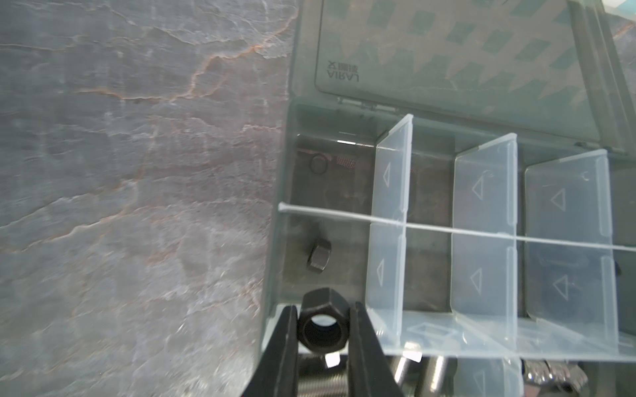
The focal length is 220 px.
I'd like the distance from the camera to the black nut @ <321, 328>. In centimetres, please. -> Roughly 9.0 cm.
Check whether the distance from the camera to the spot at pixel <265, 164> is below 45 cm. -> Yes.
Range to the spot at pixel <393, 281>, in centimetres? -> Roughly 13.1 cm.
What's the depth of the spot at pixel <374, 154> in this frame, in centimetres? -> Roughly 18.8 cm.
